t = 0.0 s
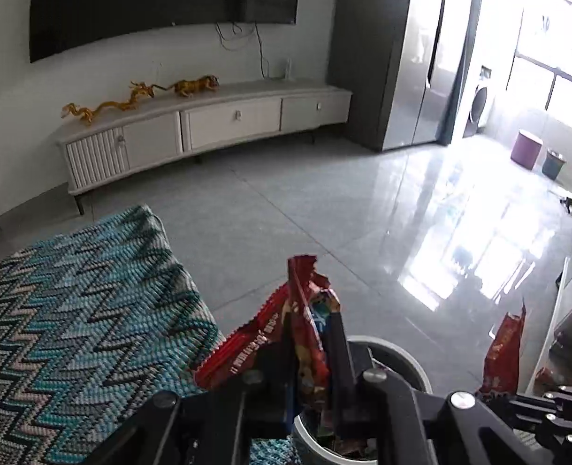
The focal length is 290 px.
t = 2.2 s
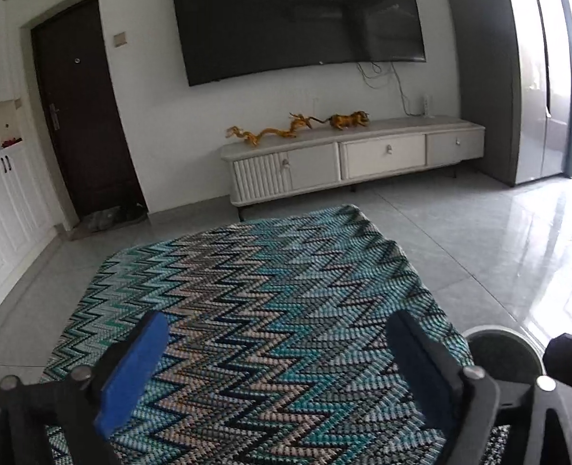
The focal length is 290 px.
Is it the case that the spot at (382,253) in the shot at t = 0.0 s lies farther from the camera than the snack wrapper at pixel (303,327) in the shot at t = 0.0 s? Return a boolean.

True

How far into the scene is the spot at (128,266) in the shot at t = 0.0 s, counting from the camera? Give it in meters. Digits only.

0.326

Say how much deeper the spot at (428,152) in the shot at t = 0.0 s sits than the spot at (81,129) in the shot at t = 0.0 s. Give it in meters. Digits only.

1.024

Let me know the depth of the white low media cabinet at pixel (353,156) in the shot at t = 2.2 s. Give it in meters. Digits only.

1.615

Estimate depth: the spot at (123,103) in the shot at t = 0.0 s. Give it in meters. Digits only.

1.200

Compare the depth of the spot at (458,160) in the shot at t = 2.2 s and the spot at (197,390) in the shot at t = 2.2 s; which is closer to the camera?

spot at (197,390) in the shot at t = 2.2 s

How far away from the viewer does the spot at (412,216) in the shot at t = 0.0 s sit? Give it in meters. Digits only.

1.312

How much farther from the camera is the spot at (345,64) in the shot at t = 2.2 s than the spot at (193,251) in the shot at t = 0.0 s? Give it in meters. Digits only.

0.568

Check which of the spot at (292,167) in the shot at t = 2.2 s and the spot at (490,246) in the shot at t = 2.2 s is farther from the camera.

spot at (292,167) in the shot at t = 2.2 s

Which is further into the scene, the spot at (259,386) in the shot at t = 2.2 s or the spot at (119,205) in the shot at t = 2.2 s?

spot at (119,205) in the shot at t = 2.2 s

